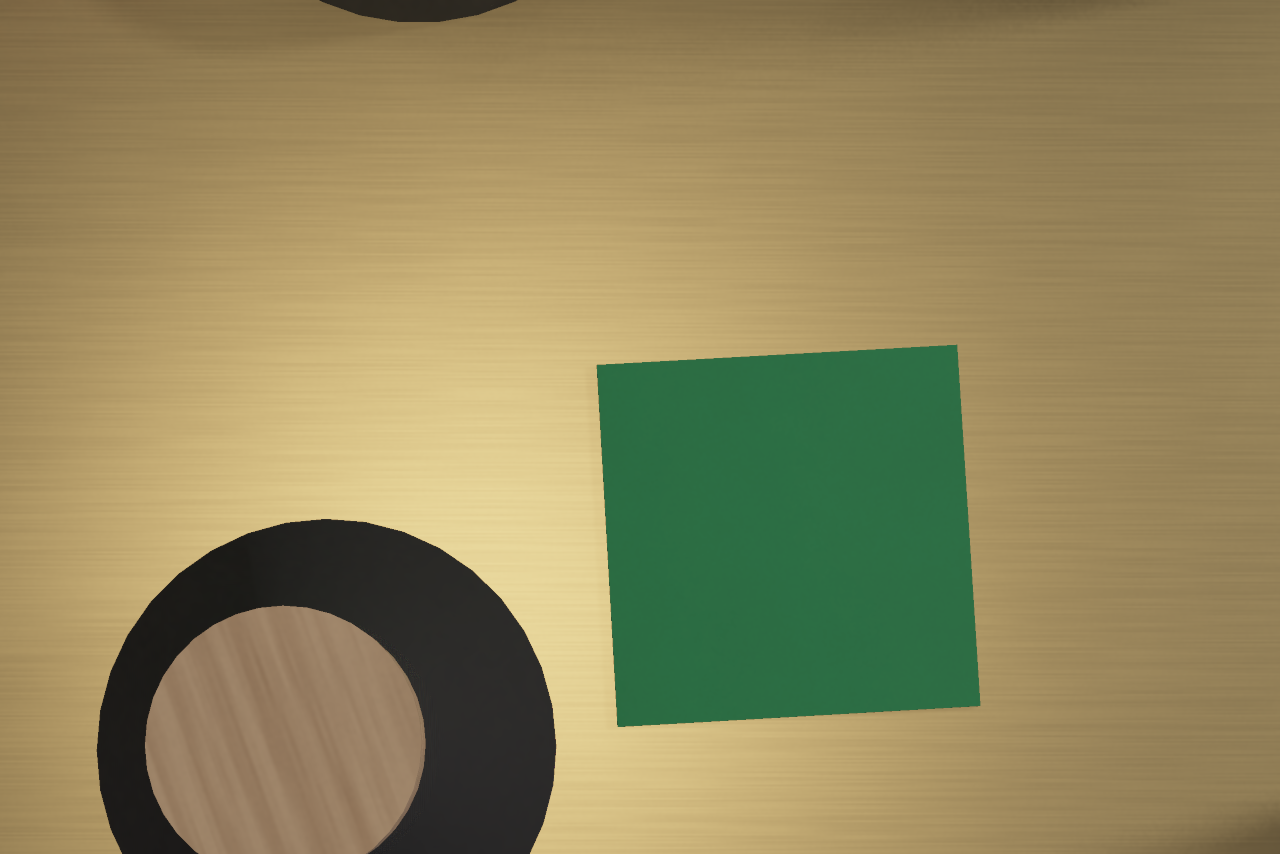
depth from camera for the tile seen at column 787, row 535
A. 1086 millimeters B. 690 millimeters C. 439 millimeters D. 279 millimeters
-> B
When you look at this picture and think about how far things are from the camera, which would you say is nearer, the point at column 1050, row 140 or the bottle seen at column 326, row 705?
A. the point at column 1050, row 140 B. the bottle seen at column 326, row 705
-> B
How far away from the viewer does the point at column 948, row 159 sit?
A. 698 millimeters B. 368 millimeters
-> A
